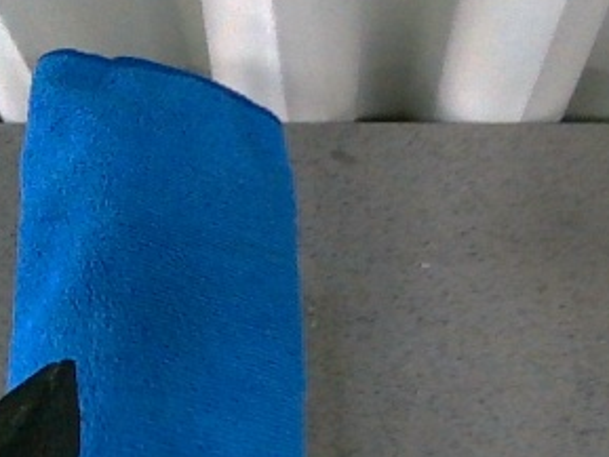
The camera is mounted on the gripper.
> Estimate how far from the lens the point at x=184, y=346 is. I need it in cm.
The point at x=184, y=346 sits about 31.5 cm away.
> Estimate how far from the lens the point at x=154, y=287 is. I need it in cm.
The point at x=154, y=287 sits about 32.0 cm away.
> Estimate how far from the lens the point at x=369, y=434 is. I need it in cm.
The point at x=369, y=434 sits about 43.5 cm away.
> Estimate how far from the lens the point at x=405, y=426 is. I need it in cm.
The point at x=405, y=426 sits about 43.7 cm away.
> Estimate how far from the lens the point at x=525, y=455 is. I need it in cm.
The point at x=525, y=455 sits about 42.9 cm away.
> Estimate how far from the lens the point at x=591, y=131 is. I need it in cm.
The point at x=591, y=131 sits about 55.7 cm away.
